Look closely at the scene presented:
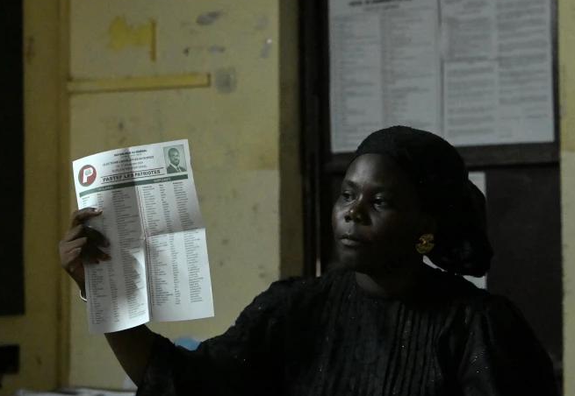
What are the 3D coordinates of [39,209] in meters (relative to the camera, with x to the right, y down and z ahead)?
(-0.97, 0.05, 4.43)

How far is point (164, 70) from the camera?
14.3 feet

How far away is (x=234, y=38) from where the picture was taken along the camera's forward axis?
167 inches

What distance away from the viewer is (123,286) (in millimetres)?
2034

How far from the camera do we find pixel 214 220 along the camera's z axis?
4279mm

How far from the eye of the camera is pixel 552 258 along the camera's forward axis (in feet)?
13.0

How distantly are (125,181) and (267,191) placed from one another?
2.16 meters

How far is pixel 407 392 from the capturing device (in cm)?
200

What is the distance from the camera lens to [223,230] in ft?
14.0

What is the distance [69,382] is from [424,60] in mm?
1883

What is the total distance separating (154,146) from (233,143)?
2.26 meters

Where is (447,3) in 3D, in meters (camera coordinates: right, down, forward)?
(0.58, -0.70, 4.11)

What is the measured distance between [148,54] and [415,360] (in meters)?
2.62

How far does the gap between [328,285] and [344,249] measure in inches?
8.3

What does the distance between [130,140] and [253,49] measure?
629mm

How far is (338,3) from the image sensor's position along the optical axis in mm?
4274

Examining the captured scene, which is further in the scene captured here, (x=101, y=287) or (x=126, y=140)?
(x=126, y=140)

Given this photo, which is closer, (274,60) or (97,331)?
(97,331)

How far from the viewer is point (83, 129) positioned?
451 cm

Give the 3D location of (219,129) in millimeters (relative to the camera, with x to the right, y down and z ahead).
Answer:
(-258, -259, 4266)

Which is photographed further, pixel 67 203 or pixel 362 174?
pixel 67 203
